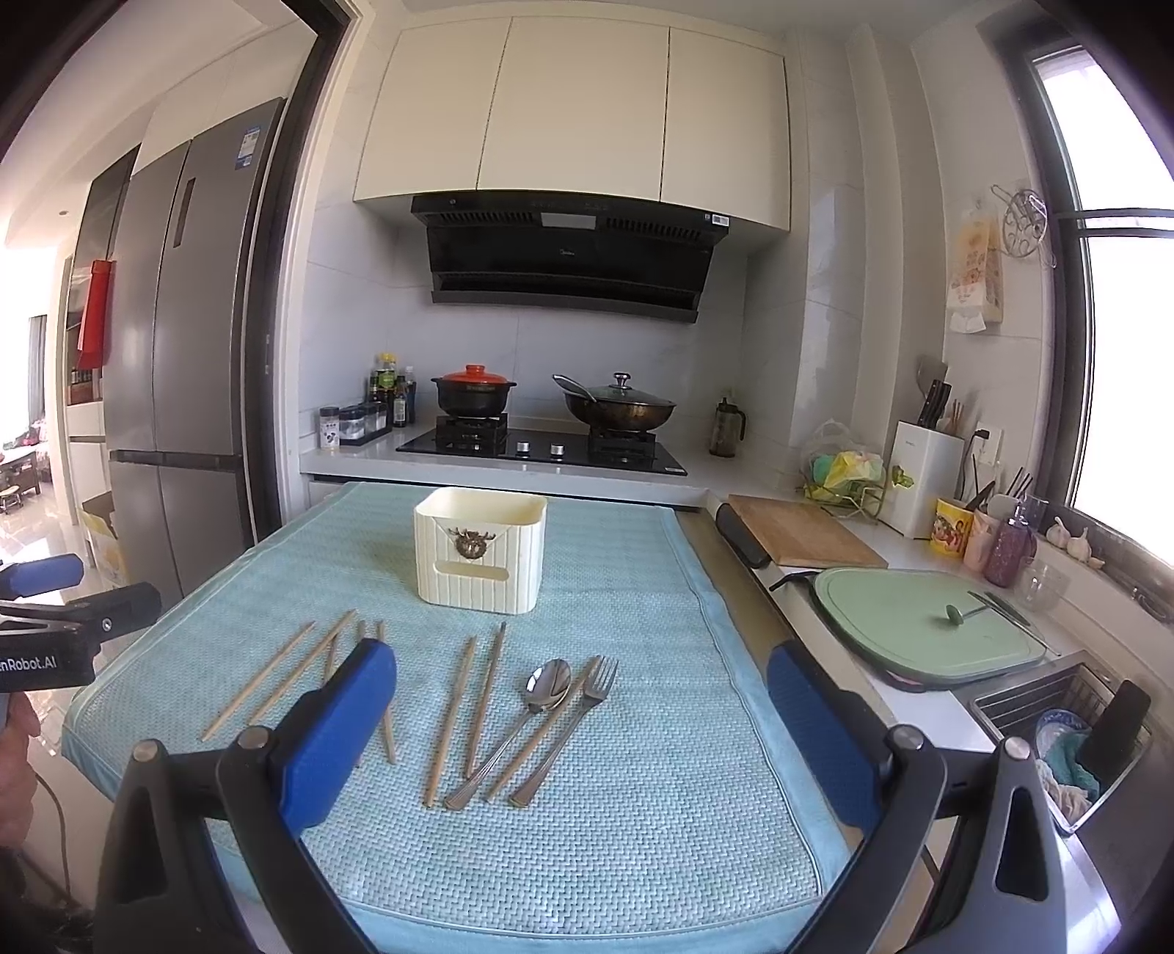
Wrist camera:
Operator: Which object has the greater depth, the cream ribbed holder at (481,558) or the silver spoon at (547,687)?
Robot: the cream ribbed holder
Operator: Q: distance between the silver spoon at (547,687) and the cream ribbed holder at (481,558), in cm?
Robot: roughly 18.5 centimetres
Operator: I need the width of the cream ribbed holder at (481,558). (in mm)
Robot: roughly 159 millimetres
